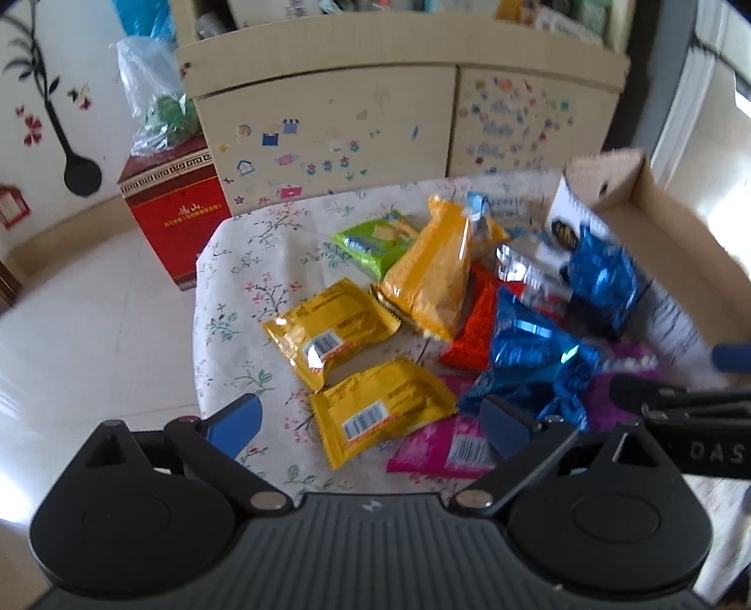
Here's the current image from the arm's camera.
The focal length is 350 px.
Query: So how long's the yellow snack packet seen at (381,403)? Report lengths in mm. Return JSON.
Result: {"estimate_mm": 82}
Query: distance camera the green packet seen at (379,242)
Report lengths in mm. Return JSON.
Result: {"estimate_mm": 313}
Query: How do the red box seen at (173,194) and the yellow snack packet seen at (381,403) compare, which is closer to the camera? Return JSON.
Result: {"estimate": "yellow snack packet"}
